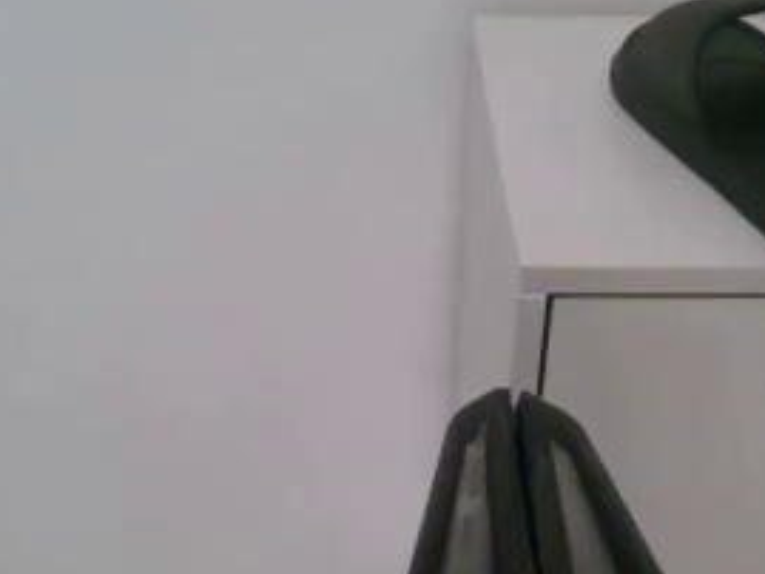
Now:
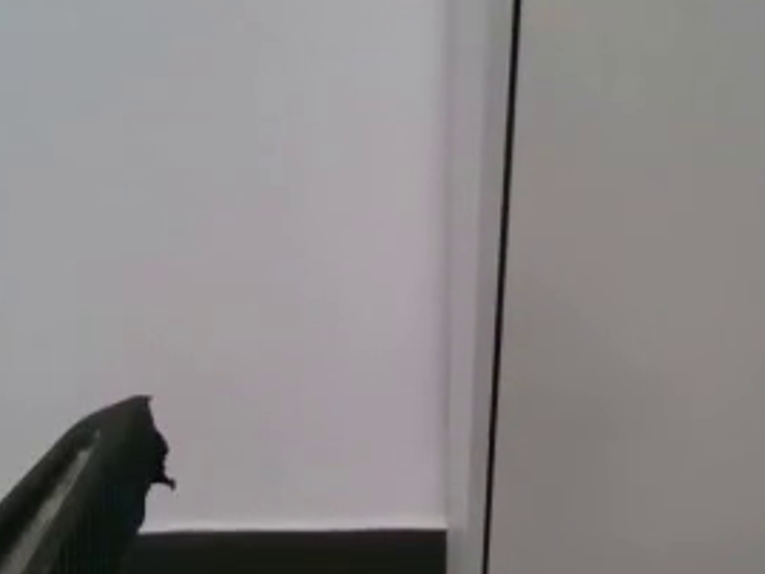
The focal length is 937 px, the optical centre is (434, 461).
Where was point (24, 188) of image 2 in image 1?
[58, 486]
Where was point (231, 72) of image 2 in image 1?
[255, 403]
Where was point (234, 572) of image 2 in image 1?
out of view
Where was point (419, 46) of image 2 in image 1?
[429, 386]
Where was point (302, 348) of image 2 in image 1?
out of view
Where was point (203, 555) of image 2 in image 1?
out of view
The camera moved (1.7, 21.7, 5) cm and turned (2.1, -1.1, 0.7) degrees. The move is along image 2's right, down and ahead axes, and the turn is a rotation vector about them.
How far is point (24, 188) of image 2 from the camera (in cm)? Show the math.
In image 1: (58, 486)
Lens distortion: small
Corrected for the turn = (58, 486) rotated by (-2.1, 1.1, -0.7) degrees = (79, 525)
Disparity in y = 525 - 188 = 337 px
Pixels from centre = 525 - 461 = 64 px
Depth = (focal length · move down - pixels from centre · move ahead) / disparity = (937 · 21.7 - 64 · 5) / 337 = (20332.9 - 320) / 337 = 20012.9 / 337 = 59.4 cm
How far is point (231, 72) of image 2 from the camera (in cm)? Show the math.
In image 1: (255, 403)
Lens distortion: small
Corrected for the turn = (255, 403) rotated by (-2.1, 1.1, -0.7) degrees = (273, 440)
Disparity in y = 440 - 72 = 368 px
Pixels from centre = 440 - 461 = -21 px
Depth = (focal length · move down - pixels from centre · move ahead) / disparity = (937 · 21.7 - (-21) · 5) / 368 = (20332.9 - (-105)) / 368 = 20437.9 / 368 = 55.5 cm
